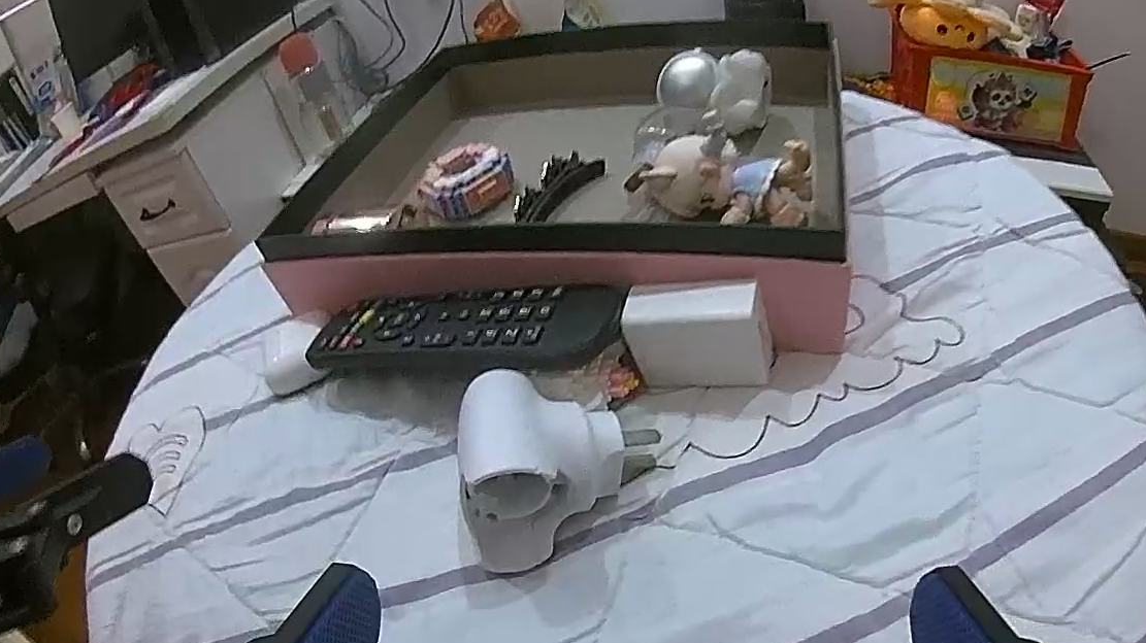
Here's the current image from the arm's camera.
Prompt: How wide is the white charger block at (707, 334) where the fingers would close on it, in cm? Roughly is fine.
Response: About 5 cm, judging by the image.

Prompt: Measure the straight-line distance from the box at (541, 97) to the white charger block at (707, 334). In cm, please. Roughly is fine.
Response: approx 30 cm

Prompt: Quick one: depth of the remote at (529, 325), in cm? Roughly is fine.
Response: It's roughly 23 cm from the lens.

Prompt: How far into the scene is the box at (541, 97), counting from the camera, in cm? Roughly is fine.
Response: Roughly 43 cm from the viewpoint.

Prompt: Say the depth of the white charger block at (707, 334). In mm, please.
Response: About 224 mm from the camera.

